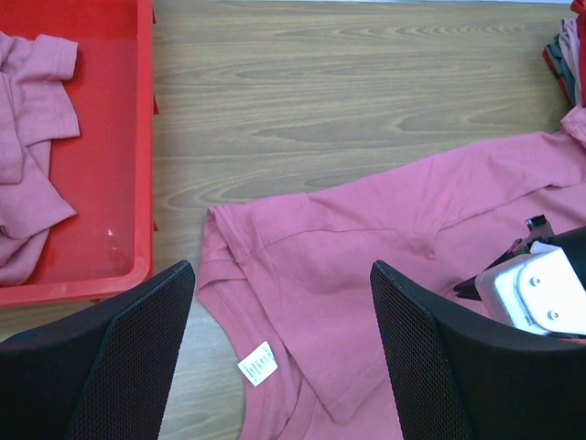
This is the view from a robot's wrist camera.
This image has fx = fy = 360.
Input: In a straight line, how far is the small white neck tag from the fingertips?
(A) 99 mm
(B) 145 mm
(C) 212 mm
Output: (C)
